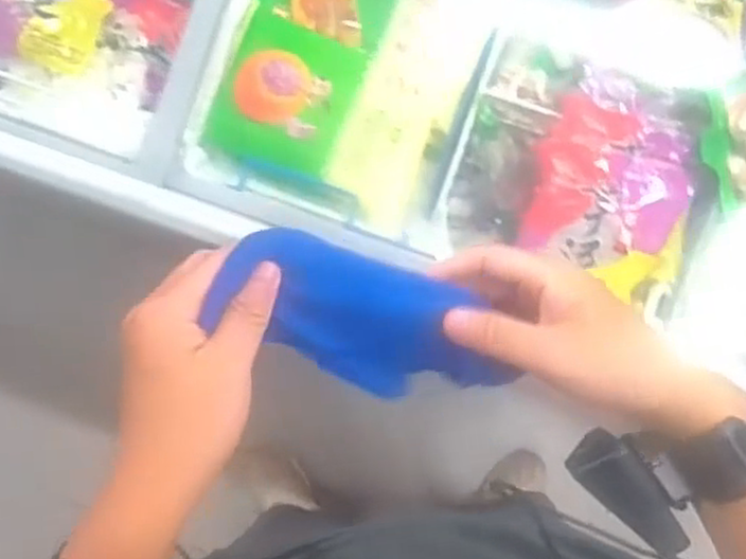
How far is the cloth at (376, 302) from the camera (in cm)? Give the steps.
Edges: (219, 269), (517, 376)
True size ~ 16.5 cm
Apparent size = sqrt((517 - 219)**2 + (376 - 269)**2) = 317 px
Focal length ~ 770 px
Depth = focal length * true size / apparent size = 770 * 16.5 / 317 = 40.1 cm
